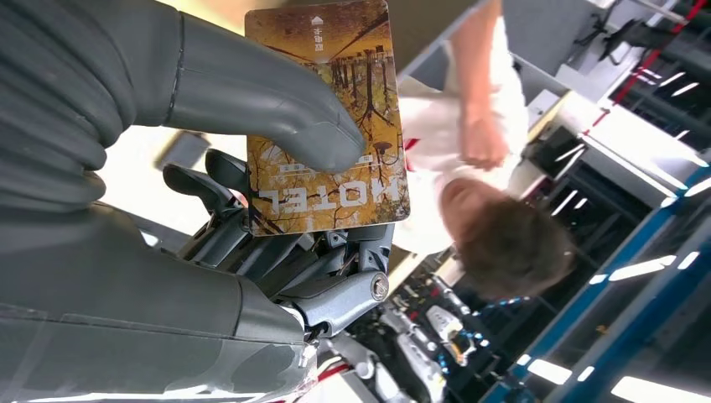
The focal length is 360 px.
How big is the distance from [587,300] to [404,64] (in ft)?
15.876

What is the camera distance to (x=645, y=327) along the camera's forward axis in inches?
126.84

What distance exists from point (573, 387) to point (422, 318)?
1.512 metres

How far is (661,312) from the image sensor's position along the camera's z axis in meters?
3.214

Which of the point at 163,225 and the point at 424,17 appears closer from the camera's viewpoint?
the point at 424,17

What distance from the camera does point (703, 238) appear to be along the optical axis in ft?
10.804

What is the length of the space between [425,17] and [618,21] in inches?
190.29

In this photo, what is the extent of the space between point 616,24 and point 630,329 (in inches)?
123.76

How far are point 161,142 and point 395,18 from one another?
0.324m

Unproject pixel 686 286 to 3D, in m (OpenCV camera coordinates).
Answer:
(2.993, 0.723, 3.225)

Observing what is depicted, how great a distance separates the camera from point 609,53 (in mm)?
3834

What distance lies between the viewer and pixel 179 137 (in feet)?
1.540

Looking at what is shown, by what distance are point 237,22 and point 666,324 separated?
420.2cm

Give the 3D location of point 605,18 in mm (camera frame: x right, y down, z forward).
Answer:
(2729, -2044, 3878)

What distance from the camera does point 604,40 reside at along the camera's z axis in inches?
152.68

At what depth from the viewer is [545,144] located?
2686mm

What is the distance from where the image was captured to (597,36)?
390.4 cm

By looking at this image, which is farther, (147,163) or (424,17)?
(147,163)

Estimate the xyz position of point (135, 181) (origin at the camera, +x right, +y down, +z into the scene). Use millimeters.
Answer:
(-288, -33, 472)

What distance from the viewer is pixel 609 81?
3885 mm
